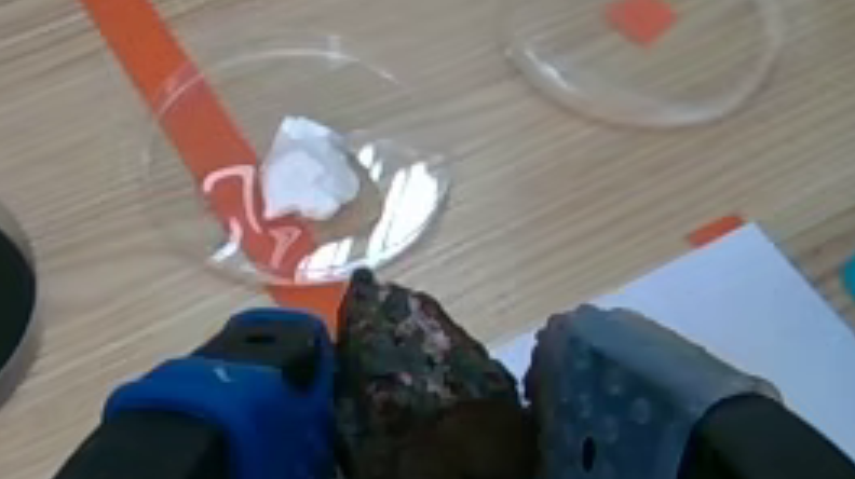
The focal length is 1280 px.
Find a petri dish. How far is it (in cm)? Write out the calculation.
Location: (636, 21)
Endpoints: (500, 21), (782, 21)
Size in pixels = 782 - 500 = 282 px
Actual size ~ 9.3 cm
Distance from the camera = focal length * actual size / size in pixels = 1280 * 9.3 / 282 = 42.2 cm
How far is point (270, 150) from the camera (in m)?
0.37
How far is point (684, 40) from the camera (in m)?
0.41
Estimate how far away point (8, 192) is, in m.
0.37
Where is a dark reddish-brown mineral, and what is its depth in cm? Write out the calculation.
Location: (432, 425)
Endpoints: (338, 425), (532, 425)
Size in pixels = 532 - 338 = 194 px
Actual size ~ 2.1 cm
Distance from the camera = focal length * actual size / size in pixels = 1280 * 2.1 / 194 = 13.9 cm
